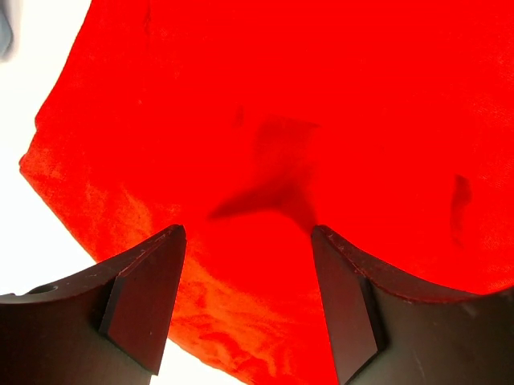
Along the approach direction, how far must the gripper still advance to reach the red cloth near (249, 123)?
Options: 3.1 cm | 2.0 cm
3.1 cm
